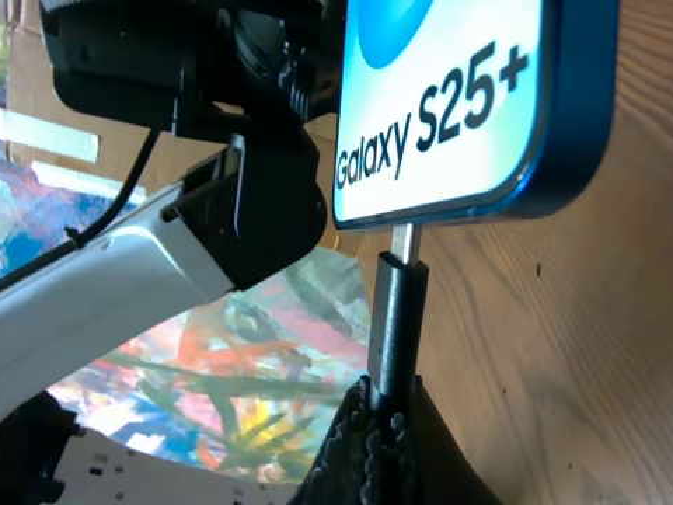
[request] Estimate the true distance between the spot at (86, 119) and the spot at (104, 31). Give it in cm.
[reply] About 65 cm apart.
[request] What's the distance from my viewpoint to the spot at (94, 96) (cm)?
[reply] 20 cm or so.
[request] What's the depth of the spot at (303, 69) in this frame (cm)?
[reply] It's about 16 cm away.
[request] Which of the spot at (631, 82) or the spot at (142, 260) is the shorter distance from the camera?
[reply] Looks like the spot at (142, 260).
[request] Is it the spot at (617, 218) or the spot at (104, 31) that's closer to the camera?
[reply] The spot at (104, 31) is nearer the lens.
